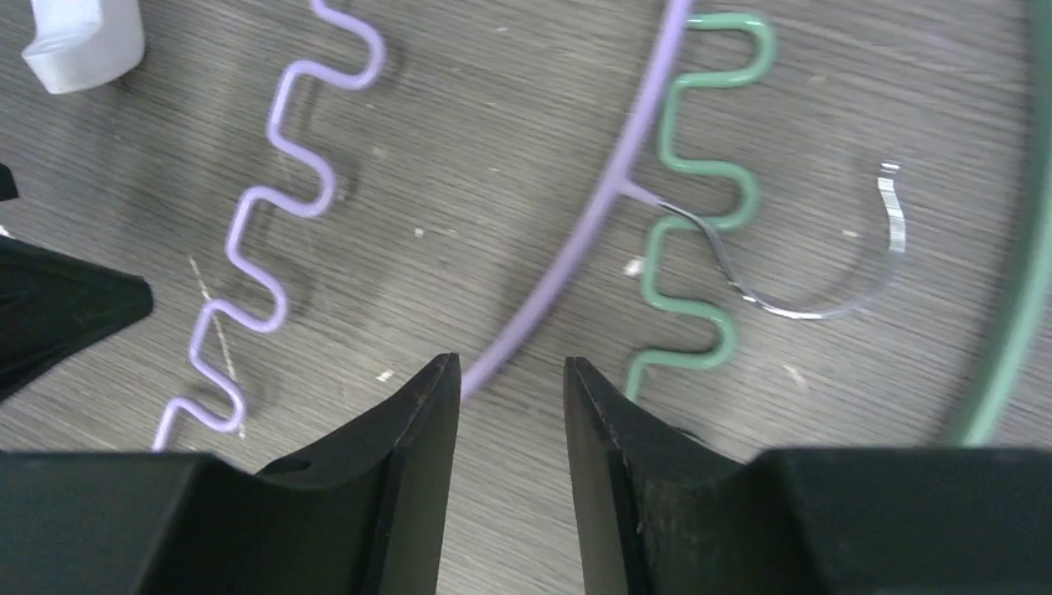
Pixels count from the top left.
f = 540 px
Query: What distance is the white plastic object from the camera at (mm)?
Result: 191
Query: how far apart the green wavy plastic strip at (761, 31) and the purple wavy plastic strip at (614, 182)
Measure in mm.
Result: 66
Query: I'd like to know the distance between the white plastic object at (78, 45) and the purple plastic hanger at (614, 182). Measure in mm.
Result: 198
